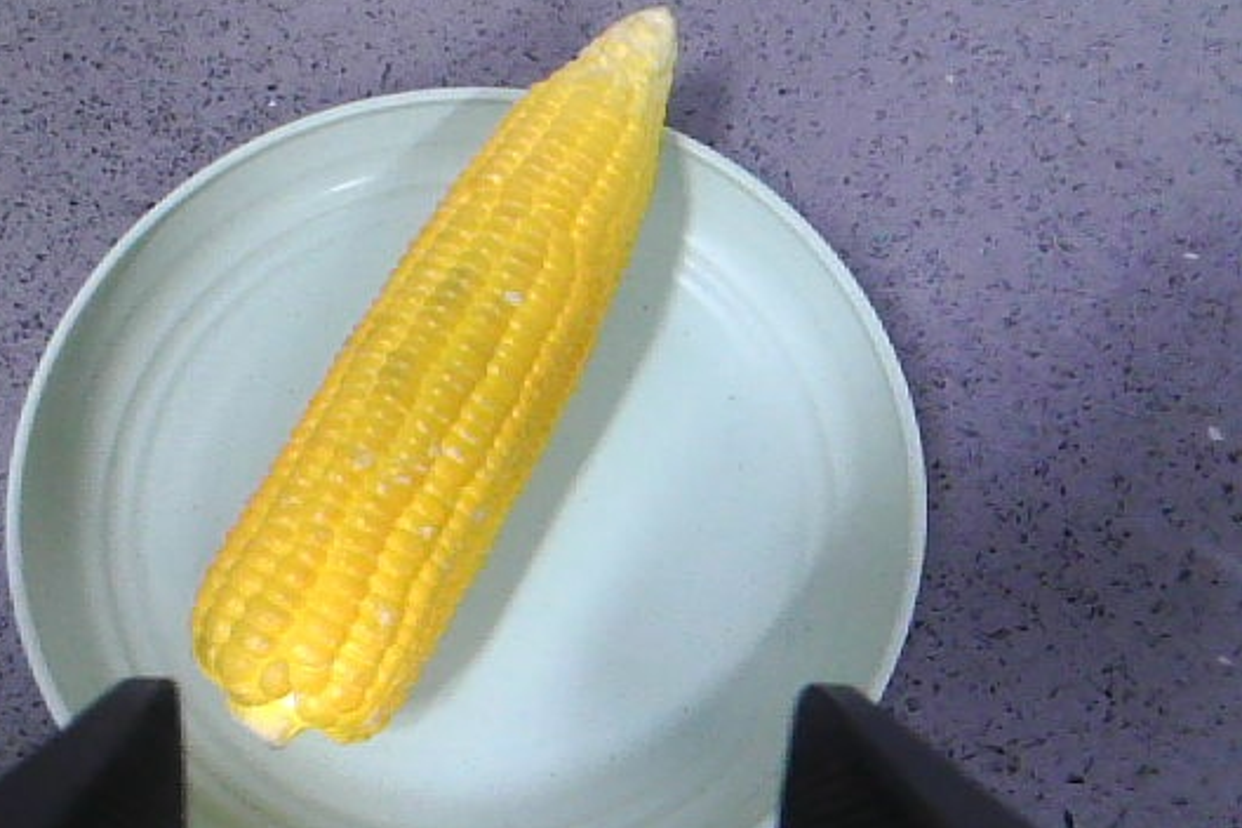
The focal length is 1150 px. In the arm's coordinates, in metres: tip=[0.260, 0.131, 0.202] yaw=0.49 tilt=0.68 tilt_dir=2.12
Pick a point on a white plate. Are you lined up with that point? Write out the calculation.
White plate: at (711, 549)
Spot straight below the gripper: (502, 802)
Offset right in the picture ≈ 0.047 m
Offset up in the picture ≈ 0.056 m
Picture right, in the arm's axes = (cos(yaw), sin(yaw)) = (cos(0.49), sin(0.49)) = (0.882, 0.471)
Picture up, in the arm's axes = (-sin(yaw), cos(yaw)) = (-0.471, 0.882)
Move = offset right × picture right + offset up × picture up = 0.047 × (0.882, 0.471) + 0.056 × (-0.471, 0.882) = (0.015, 0.072) m
New position = tip + move = (0.260, 0.131) + (0.015, 0.072) = (0.275, 0.203) m
Length of the move = √(0.015² + 0.072²) = 0.074 m
Lined up (within 0.02 m)? 0.074 ≥ 0.02, so no
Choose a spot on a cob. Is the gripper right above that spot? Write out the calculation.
Cob: at (335, 584)
Spot straight below the gripper: (502, 802)
Offset right in the picture ≈ -0.031 m
Offset up in the picture ≈ 0.037 m
Picture right, in the arm's axes = (cos(yaw), sin(yaw)) = (cos(0.49), sin(0.49)) = (0.882, 0.471)
Picture up, in the arm's axes = (-sin(yaw), cos(yaw)) = (-0.471, 0.882)
Move = offset right × picture right + offset up × picture up = -0.031 × (0.882, 0.471) + 0.037 × (-0.471, 0.882) = (-0.045, 0.018) m
New position = tip + move = (0.260, 0.131) + (-0.045, 0.018) = (0.215, 0.149) m
Length of the move = √((-0.045)² + 0.018²) = 0.048 m
Lined up (within 0.02 m)? 0.048 ≥ 0.02, so no
